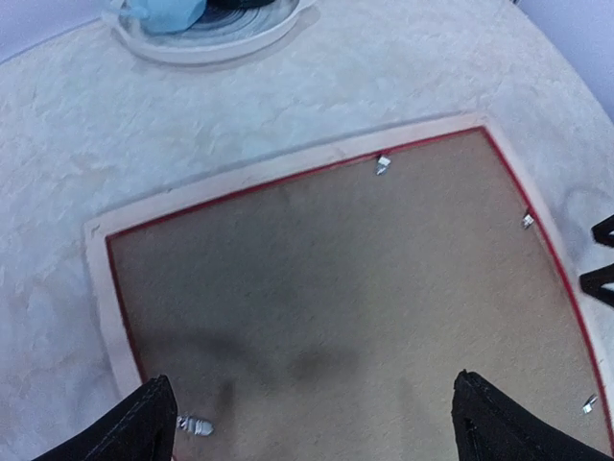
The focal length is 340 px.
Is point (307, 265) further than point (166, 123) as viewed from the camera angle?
No

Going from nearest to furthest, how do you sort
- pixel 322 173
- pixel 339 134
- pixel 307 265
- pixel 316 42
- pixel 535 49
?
pixel 307 265 < pixel 322 173 < pixel 339 134 < pixel 316 42 < pixel 535 49

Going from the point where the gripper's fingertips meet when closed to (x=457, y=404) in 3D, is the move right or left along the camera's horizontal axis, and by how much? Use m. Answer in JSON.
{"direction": "right", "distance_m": 0.046}

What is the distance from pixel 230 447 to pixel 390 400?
0.314 ft

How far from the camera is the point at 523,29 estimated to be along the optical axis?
39.1 centimetres

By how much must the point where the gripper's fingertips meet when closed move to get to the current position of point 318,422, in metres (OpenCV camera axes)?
(0.005, 0.056, 0.076)

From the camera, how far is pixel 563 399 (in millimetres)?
189

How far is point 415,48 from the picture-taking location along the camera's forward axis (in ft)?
1.024

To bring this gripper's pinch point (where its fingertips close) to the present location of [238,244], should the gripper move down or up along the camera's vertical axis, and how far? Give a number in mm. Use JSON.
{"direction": "up", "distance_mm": 43}

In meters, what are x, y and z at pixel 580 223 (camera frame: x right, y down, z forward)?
(0.276, -0.008, 0.265)

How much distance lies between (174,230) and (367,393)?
15.1 cm

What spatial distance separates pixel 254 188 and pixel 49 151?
18.1 cm

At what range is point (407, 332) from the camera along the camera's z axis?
195mm

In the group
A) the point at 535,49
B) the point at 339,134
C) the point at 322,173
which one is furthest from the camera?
the point at 535,49

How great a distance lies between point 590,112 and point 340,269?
0.454 m

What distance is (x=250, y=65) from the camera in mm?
269

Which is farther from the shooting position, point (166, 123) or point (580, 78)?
point (580, 78)

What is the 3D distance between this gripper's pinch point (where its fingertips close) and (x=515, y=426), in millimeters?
59

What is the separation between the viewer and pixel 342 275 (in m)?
0.202

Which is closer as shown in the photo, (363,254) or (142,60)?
(363,254)

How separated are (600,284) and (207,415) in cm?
28.0

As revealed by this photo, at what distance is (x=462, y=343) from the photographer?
0.196 m

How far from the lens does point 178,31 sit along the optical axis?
26.2cm

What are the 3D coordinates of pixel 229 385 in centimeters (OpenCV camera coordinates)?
(-4.3, 8.5, 17.2)

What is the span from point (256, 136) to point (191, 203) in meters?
0.077

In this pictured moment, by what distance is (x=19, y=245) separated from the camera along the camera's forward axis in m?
0.186

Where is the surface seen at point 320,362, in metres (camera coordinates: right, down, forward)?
(0.007, 0.074, 0.182)
